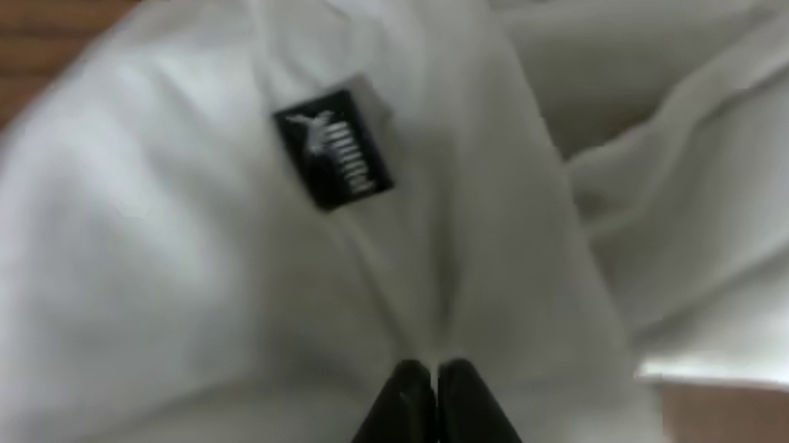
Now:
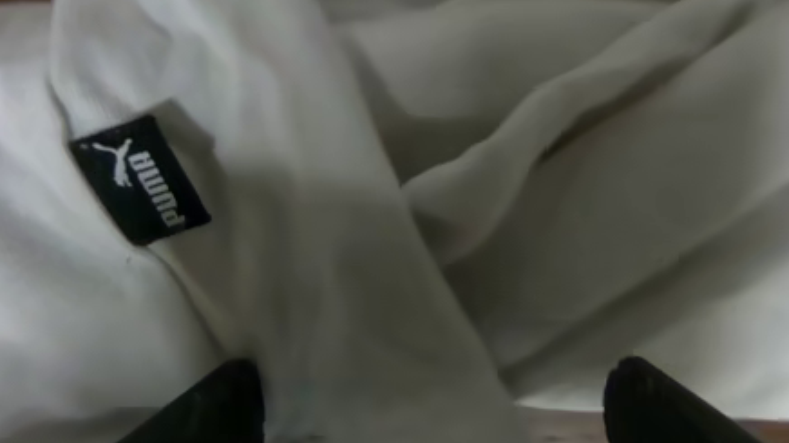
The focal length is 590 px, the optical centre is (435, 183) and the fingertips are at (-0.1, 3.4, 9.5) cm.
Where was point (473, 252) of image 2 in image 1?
[621, 227]
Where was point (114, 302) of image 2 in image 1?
[302, 263]
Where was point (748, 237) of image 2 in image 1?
out of view
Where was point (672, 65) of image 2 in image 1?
out of view
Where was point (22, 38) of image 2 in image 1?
[221, 23]
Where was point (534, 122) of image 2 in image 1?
[687, 108]
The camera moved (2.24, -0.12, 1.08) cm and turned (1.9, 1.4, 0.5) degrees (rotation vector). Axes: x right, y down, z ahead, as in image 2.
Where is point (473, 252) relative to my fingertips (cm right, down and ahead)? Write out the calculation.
Match in image 1: (621, 227)
Lens distortion: small
Without the rotation = (621, 227) rotated by (-1.9, -1.4, -0.5) degrees = (606, 245)
Shift in x = 606 - 473 = 133 px
Pixels from centre = 606 - 435 = 171 px
Depth = (focal length · move right - pixels from centre · move ahead) / shift = (590 · 2.24 - 171 · 1.08) / 133 = (1321.6 - 184.68) / 133 = 1136.92 / 133 = 8.5 cm
Right of the camera = (x - centre x) · depth / focal length = (473 - 435) · 8.5 / 590 = 0.5 cm
Down from the camera = (y - centre y) · depth / focal length = (252 - 183) · 8.5 / 590 = 1.0 cm
From the fingertips = (right, down, depth) - fingertips = (0.5, 1.0, 8.5) - (-0.1, 3.4, 9.5) = (0.6, -2.4, -1.0) cm
If I closed now, would that point be between the fingertips? no
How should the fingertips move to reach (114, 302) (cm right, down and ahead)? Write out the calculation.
Match in image 1: (302, 263)
Lens distortion: small
Without the rotation = (302, 263) rotated by (-1.9, -1.4, -0.5) degrees = (287, 285)
Shift in x = 287 - 114 = 173 px
Pixels from centre = 287 - 435 = -148 px
Depth = (focal length · move right - pixels from centre · move ahead) / shift = (590 · 2.24 - (-148) · 1.08) / 173 = (1321.6 - (-159.84)) / 173 = 1481.44 / 173 = 8.6 cm
Right of the camera = (x - centre x) · depth / focal length = (114 - 435) · 8.6 / 590 = -4.7 cm
Down from the camera = (y - centre y) · depth / focal length = (302 - 183) · 8.6 / 590 = 1.7 cm
From the fingertips = (right, down, depth) - fingertips = (-4.7, 1.7, 8.6) - (-0.1, 3.4, 9.5) = (-4.6, -1.7, -0.9) cm
If I closed now, would that point be between the fingertips? no
